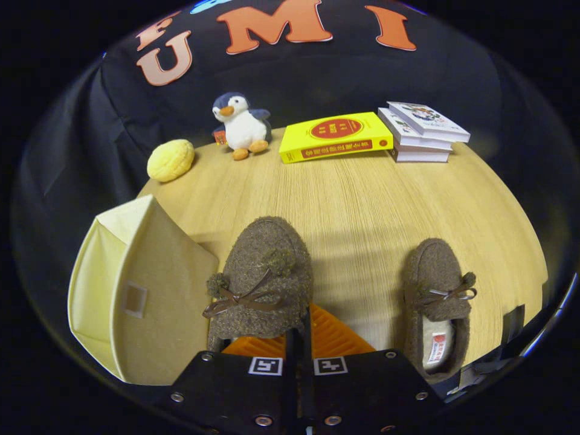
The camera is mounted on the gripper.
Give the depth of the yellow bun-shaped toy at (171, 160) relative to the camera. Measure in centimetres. 49.7
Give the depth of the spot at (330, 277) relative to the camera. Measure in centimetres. 26.0
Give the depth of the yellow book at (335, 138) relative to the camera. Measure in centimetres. 41.0
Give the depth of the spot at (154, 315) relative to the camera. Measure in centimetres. 15.0
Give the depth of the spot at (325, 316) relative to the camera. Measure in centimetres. 11.2
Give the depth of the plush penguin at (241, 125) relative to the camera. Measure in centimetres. 47.8
